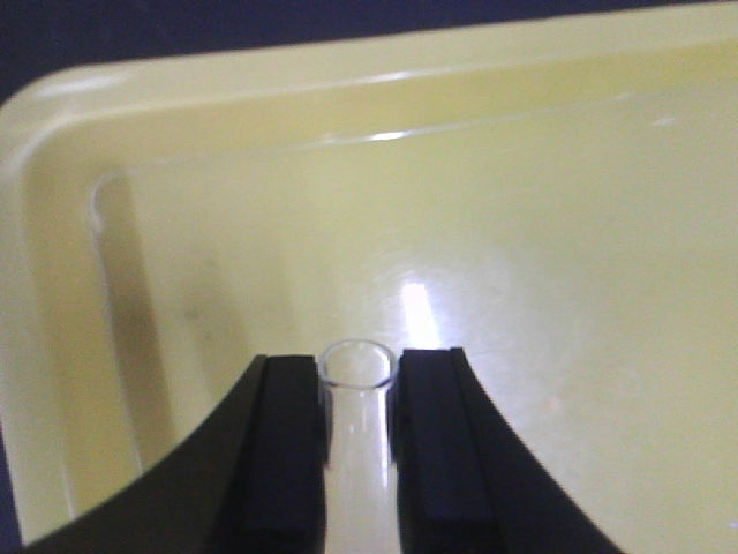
* **sensor-to-bright-yellow tray at <542, 231> distance:** 8.8 inches
* **real distance the spot at <600, 206> to the bright-yellow tray at <542, 231>:** 1.1 inches
* **direct distance the spot at <66, 521>–the spot at <123, 23>:** 6.1 inches
* **the spot at <123, 23> distance from viewpoint:** 7.7 inches
* **sensor-to-spot at <676, 354> distance:** 9.1 inches
* **deeper of the spot at <600, 206> and the spot at <24, 522>:** the spot at <600, 206>
